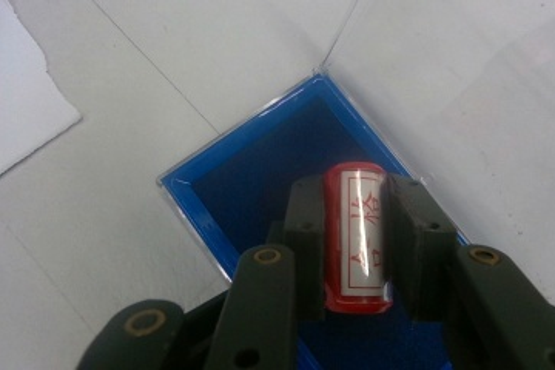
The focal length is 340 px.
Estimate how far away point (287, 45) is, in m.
0.169
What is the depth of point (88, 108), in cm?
15.4
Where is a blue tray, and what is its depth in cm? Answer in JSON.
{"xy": [307, 134], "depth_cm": 14.3}
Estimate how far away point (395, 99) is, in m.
0.166
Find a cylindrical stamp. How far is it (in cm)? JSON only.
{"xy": [358, 289], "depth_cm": 8.3}
